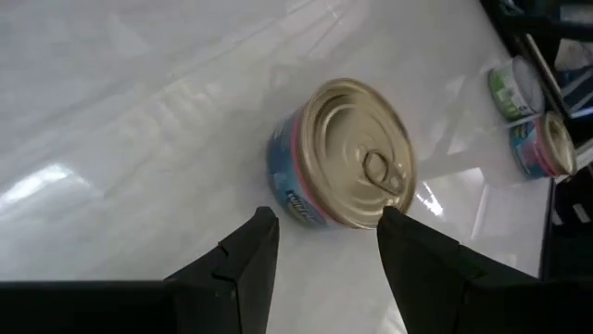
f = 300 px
Find the depth of point (484, 145). Use inches.
approx. 14.1 inches

From the camera's point of view, which is nearer: point (266, 311) or point (238, 309)?
point (238, 309)

Say which is more distant from the camera: point (324, 118) or point (82, 199).
point (324, 118)

Can you tell how far point (103, 88) is from the camera in inches?
approx. 5.6 inches

Estimate the distance from the camera to point (356, 88). Use inches.
approx. 7.0 inches

